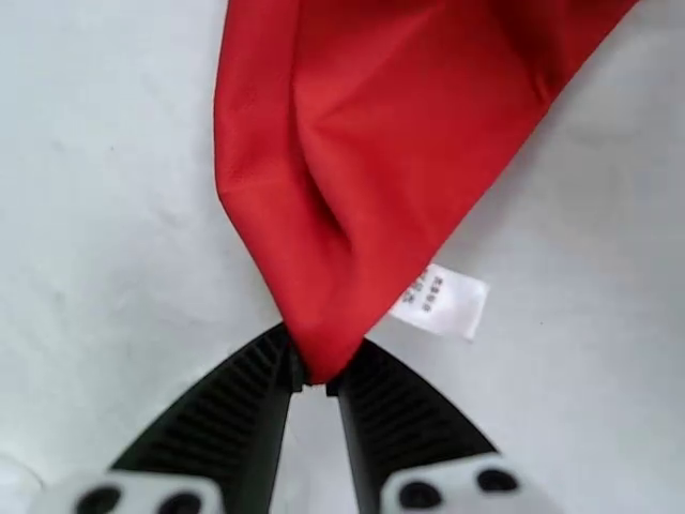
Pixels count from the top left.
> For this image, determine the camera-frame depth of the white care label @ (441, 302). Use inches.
5.8 inches
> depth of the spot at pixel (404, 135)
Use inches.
5.4 inches
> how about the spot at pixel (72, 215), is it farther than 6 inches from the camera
yes
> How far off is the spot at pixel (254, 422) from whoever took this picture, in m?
0.094 meters
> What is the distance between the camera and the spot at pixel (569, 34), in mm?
125 millimeters
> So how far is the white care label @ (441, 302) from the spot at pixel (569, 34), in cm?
7.9 centimeters
